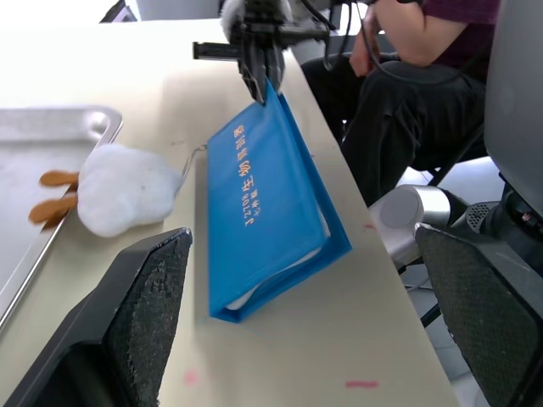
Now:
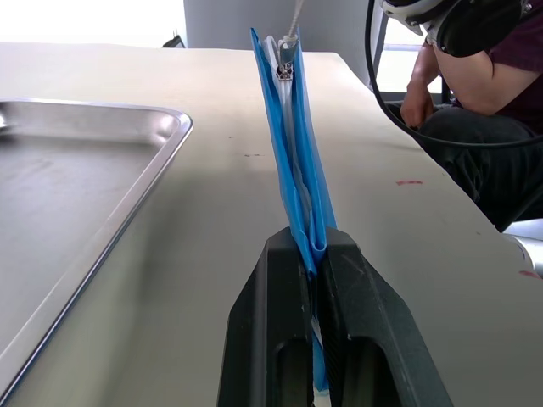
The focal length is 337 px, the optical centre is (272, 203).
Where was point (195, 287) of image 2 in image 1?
hidden
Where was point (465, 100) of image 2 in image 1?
[401, 53]
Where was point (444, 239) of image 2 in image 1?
hidden
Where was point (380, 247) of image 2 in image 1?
hidden
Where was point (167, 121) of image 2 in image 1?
[100, 118]
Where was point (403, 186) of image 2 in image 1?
hidden
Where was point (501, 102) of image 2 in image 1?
[435, 52]
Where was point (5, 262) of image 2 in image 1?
out of view
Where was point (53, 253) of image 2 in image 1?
[13, 245]
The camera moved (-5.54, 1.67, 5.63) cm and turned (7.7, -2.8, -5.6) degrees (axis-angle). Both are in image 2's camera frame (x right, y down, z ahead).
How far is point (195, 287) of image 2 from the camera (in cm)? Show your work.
Same point in image 1: hidden, so can't triangulate
Depth ≈ 15.9 cm
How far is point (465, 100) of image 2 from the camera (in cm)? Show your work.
Same point in image 1: (401, 53)
Lens distortion: small
With the camera's turn undone = (401, 53) rotated by (-7.7, 2.8, 5.6) degrees = (425, 115)
Parallax in x = 425 - 465 = -40 px
Pixels from centre = 425 - 272 = 153 px
Depth = (focal length * move right - pixels from centre * move ahead) / parallax = (337 * (-5.54) - 153 * 5.63) / (-40) = (-1866.98 - 861.39) / (-40) = -2728.37 / (-40) = 68.2 cm
